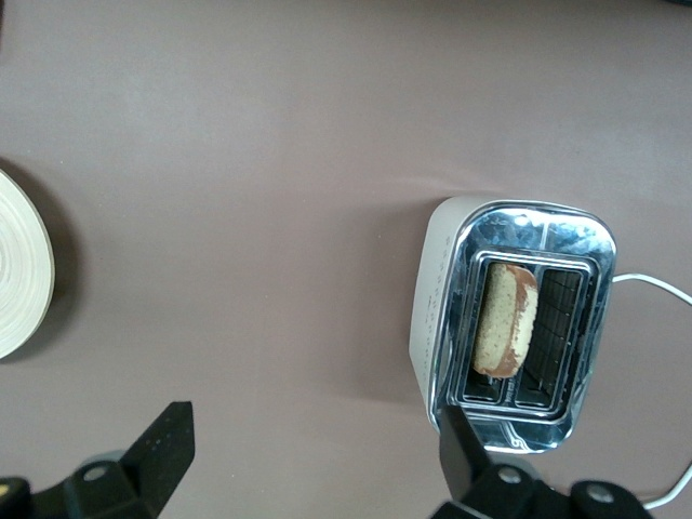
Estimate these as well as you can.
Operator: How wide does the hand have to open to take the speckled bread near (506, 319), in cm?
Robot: 5.0
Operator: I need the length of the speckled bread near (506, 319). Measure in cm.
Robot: 10.4
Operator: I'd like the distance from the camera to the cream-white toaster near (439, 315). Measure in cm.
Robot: 40.0
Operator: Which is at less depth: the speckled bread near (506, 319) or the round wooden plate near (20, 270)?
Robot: speckled bread
